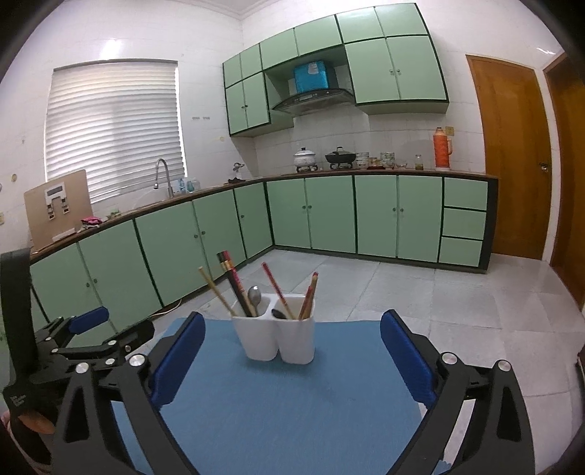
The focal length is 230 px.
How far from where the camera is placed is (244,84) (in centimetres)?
200.2

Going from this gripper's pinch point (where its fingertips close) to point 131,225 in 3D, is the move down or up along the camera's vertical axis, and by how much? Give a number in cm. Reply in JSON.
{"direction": "up", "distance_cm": 18.5}

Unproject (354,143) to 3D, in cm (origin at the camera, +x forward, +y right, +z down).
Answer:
(210.5, 64.0, -109.4)

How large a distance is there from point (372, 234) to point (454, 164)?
1.110 metres

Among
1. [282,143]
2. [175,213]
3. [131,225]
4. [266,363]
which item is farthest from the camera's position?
[282,143]

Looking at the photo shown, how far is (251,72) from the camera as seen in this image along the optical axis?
188.6 centimetres

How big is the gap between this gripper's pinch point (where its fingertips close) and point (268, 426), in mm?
287

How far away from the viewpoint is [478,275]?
1.349 m

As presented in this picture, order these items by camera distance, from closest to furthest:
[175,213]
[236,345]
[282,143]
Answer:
[236,345] < [175,213] < [282,143]

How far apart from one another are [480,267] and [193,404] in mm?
1984

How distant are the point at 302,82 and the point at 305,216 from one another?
1409 mm

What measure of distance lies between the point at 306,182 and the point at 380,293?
1.166 m

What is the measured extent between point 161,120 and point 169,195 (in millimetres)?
793

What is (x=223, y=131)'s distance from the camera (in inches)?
91.07

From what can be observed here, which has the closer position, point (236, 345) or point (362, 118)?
point (236, 345)

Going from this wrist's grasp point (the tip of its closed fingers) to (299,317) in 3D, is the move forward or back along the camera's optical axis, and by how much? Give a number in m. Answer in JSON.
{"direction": "forward", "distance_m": 0.216}

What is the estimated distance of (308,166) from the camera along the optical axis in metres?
2.165

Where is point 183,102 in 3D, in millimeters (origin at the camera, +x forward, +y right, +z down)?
(1797, -1155, -1541)

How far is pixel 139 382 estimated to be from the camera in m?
0.059

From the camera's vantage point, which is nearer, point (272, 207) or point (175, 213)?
point (175, 213)

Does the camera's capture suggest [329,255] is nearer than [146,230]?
No

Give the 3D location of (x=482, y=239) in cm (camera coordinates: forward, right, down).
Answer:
(126.7, 146.1, -7.0)

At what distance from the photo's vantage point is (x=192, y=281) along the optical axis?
1.637 m

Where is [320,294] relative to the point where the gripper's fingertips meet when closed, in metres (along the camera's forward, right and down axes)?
(1.403, 0.191, 0.283)

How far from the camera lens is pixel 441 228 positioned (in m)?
1.454

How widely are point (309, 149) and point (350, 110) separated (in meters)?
0.669

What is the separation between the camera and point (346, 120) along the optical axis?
2.042 m
